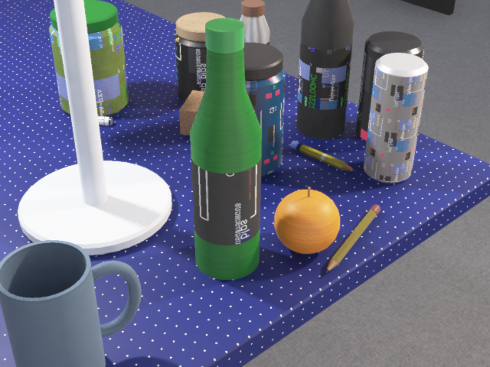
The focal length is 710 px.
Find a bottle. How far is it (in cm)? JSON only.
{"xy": [226, 160], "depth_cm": 57.7}
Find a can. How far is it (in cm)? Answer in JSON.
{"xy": [394, 116], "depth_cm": 73.3}
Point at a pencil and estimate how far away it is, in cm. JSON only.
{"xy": [321, 156], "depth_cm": 81.4}
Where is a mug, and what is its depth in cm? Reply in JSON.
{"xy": [61, 315], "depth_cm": 48.9}
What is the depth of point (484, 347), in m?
1.504
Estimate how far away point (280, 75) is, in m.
0.739
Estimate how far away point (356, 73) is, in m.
2.646
